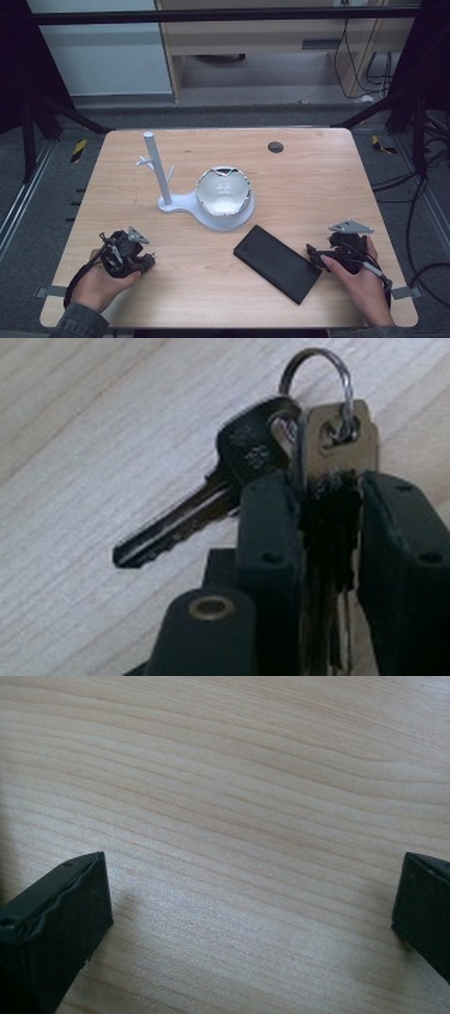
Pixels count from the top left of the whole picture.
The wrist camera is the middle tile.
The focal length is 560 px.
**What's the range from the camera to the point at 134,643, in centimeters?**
Roughly 12 cm.

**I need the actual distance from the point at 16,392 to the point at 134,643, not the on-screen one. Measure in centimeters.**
Roughly 6 cm.

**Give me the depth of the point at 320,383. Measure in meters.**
Roughly 0.12 m.

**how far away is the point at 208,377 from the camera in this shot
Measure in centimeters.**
Roughly 12 cm.

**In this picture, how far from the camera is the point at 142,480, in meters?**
Roughly 0.12 m.

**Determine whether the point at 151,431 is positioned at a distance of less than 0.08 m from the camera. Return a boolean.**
False

